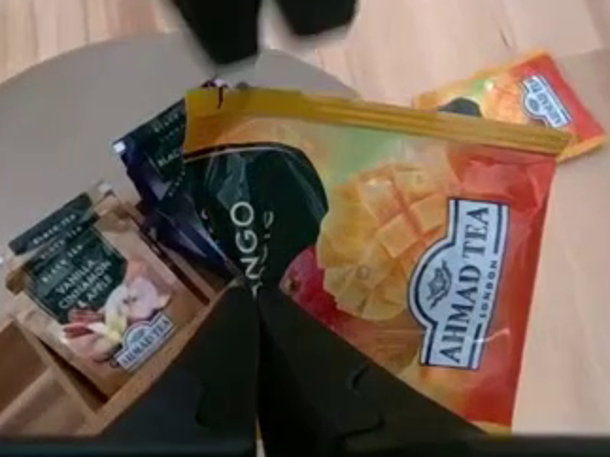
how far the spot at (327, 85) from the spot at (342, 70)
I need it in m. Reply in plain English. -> The real-world distance between the spot at (327, 85) and the spot at (342, 70) is approximately 0.013 m.
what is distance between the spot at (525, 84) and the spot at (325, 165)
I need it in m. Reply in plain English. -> The Euclidean distance from the spot at (525, 84) to the spot at (325, 165) measures 0.270 m.
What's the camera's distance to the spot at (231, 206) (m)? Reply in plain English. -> The depth of the spot at (231, 206) is 0.109 m.
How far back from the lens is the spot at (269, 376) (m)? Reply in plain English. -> The camera depth at the spot at (269, 376) is 0.087 m.
